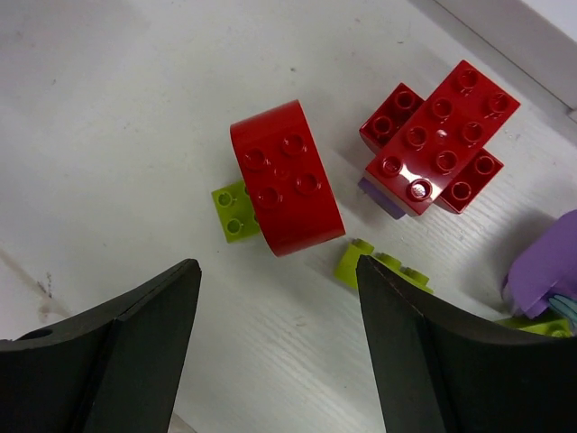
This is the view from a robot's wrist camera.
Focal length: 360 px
Are the gripper's fingertips right or left of the yellow-green lego at 233,205 from this viewpoint?

right

Estimate from the photo: is the red lego at 273,143 within 4.5 in of the gripper's fingertips in a straight line?

yes

